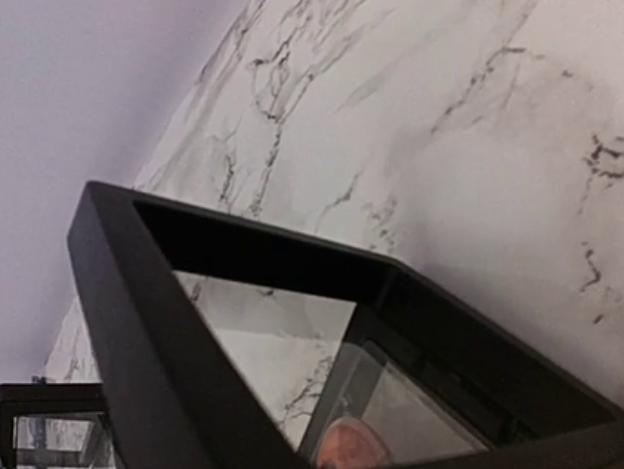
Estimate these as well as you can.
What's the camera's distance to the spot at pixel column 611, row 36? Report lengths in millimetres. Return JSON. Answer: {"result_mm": 81}
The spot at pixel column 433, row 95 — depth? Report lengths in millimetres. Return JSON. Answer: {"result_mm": 117}
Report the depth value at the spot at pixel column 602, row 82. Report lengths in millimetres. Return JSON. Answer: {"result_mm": 82}
